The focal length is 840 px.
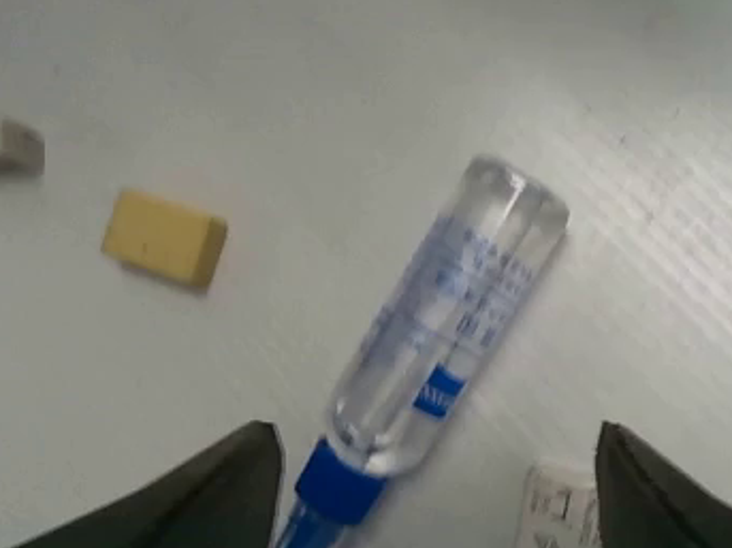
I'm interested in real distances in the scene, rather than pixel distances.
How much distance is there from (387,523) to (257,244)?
9.5 cm

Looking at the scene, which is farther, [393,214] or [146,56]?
[146,56]

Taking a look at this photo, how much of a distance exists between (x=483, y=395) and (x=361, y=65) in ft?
0.36

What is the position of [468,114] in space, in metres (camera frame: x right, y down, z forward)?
(0.031, -0.048, 0.255)

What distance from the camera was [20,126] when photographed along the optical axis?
11.23 inches

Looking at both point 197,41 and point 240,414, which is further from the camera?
point 197,41

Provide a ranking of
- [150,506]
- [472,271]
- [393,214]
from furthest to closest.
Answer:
[393,214], [472,271], [150,506]

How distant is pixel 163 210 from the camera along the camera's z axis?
266mm

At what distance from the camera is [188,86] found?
11.13 inches

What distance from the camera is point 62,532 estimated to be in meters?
0.10

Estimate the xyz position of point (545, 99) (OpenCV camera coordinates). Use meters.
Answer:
(0.054, -0.052, 0.249)

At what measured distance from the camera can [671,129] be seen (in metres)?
0.24

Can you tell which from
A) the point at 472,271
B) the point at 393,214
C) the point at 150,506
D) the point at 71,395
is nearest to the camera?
the point at 150,506

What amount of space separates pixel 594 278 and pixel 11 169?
0.20 metres

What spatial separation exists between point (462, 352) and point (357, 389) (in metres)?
0.03

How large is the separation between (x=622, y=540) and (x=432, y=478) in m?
0.12

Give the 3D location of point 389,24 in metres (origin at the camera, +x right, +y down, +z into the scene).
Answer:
(0.008, -0.076, 0.266)

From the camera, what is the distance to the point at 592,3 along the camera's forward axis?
0.817 feet

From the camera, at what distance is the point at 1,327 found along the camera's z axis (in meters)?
0.29

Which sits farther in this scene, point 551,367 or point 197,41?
point 197,41

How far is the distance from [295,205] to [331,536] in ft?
0.33

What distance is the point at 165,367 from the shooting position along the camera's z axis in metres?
0.27

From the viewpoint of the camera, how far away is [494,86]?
254 millimetres
